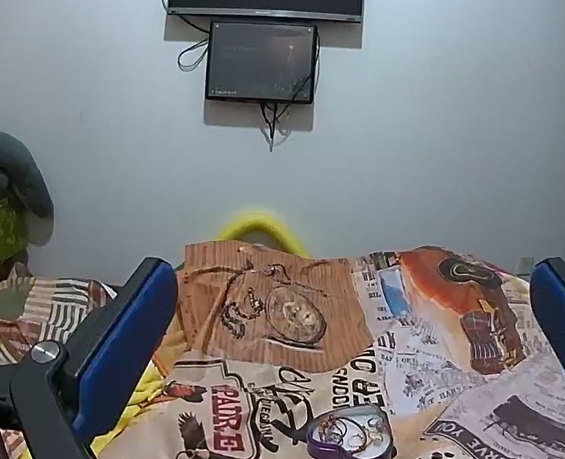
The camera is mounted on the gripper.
[request] Need depth of the point at 328,63 from the camera. (in feet) Tell me briefly.
[reply] 4.9 ft from the camera.
[request] Where in the image can you see a heart-shaped box? It may not be in the frame, in which case answer skip.
[reply] 351,437
[request] Pick the nearer of the point at 383,348 and the point at 139,200. Tell me briefly.
[reply] Pretty sure it's the point at 383,348.
[request] Out of the point at 362,248 and the bedspread seen at 492,415, which one is the farther away? Tell me briefly. It may not be in the frame, in which case answer skip.
[reply] Farther: the point at 362,248
